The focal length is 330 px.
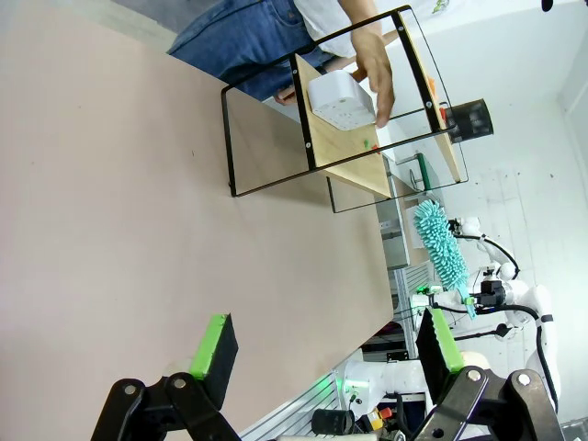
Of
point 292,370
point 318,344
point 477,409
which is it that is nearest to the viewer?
point 477,409

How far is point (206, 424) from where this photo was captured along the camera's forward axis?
3.08 inches

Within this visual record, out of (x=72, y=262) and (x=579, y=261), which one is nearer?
(x=72, y=262)

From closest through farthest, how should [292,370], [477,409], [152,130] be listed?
1. [477,409]
2. [152,130]
3. [292,370]

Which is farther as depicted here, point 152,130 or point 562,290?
point 562,290

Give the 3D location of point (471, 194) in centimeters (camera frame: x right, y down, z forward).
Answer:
(187.9, -33.0, 317.0)

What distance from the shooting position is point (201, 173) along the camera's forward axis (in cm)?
49.1

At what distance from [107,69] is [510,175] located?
361.2cm

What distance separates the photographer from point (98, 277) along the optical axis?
12.40 inches

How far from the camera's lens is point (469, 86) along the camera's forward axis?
244.8cm

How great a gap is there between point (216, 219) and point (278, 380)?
298 mm

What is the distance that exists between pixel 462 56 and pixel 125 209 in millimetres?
2522

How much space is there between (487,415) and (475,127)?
2.079 ft

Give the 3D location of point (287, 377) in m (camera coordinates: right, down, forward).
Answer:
(-0.013, 0.274, 0.559)

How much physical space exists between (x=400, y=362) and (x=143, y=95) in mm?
1011

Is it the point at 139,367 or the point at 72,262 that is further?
the point at 139,367

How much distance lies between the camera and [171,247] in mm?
414

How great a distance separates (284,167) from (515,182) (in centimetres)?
321.8

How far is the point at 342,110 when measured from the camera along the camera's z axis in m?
0.496

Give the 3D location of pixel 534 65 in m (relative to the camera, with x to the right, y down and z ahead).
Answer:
(2.027, -1.349, 2.044)

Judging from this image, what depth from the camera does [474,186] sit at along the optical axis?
315.5 centimetres

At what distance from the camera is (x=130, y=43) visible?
1.309ft

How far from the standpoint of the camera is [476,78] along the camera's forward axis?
230.3 cm
